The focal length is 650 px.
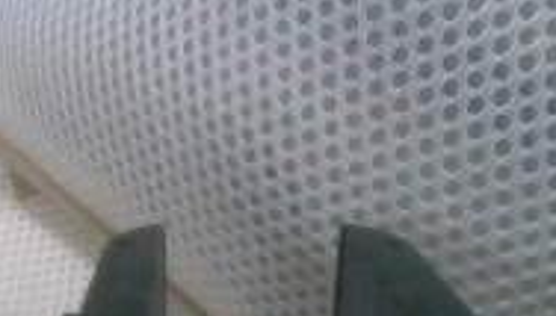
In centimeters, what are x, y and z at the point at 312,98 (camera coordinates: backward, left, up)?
(-13.2, -0.6, 1.1)

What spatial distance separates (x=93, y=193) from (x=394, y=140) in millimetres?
78

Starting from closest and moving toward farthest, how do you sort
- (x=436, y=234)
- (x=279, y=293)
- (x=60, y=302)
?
(x=436, y=234) → (x=279, y=293) → (x=60, y=302)

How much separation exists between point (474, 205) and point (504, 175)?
0.012 meters

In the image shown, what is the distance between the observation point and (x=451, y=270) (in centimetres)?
10.7

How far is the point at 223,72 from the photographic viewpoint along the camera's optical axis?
0.446ft

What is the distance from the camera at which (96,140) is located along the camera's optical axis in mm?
152

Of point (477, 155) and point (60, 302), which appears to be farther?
point (60, 302)

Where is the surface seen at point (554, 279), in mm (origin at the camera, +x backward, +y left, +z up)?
(-103, -42, -19)

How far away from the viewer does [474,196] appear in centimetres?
11.9

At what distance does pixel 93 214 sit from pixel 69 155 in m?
0.021

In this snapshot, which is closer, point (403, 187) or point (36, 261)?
point (403, 187)

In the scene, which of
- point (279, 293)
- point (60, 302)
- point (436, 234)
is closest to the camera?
point (436, 234)

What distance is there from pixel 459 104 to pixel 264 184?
0.133 feet

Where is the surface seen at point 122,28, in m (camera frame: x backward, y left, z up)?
(-0.144, 0.035, 0.029)

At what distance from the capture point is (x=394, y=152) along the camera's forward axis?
0.124 meters

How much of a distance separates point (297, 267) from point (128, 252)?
0.045 metres

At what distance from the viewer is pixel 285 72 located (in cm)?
13.3

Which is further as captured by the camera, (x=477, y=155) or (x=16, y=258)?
(x=16, y=258)

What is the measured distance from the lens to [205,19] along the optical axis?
137mm

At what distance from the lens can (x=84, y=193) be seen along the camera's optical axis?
0.164 metres

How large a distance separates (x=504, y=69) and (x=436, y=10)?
0.052ft

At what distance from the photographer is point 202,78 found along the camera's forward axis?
137 mm
